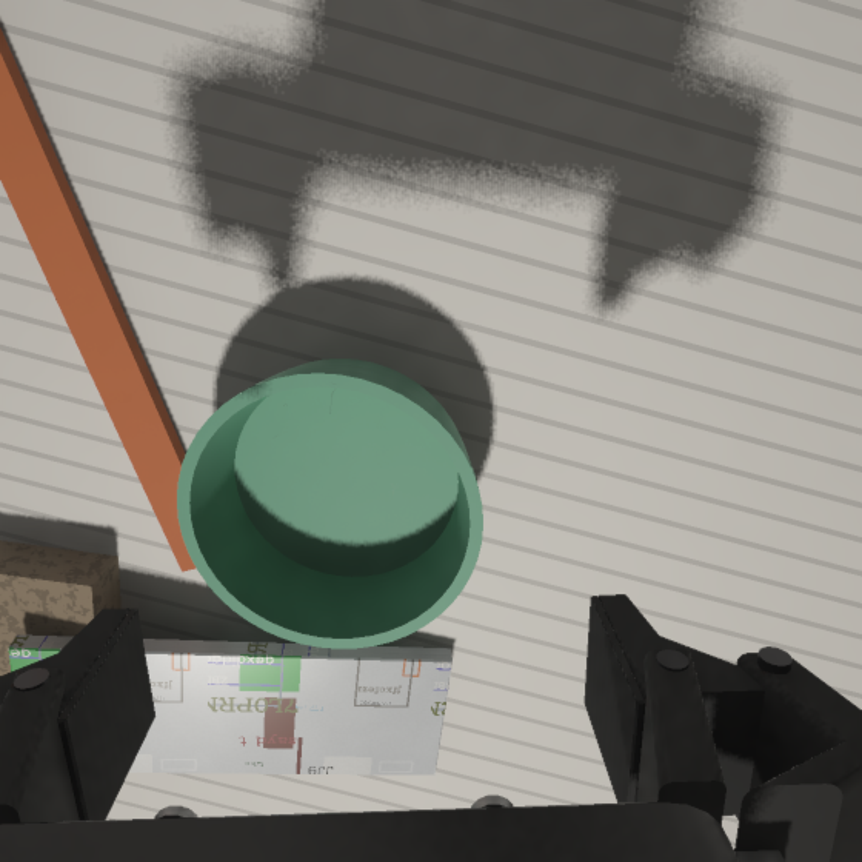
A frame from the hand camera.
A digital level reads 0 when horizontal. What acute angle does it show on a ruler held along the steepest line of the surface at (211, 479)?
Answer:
82 deg
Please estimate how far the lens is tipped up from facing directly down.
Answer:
21 deg
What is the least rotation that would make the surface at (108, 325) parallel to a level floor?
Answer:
1 deg
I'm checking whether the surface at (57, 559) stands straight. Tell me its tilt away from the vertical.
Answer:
0 deg
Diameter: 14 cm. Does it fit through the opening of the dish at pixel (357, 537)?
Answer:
no
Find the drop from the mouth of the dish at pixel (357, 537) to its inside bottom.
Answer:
3 cm
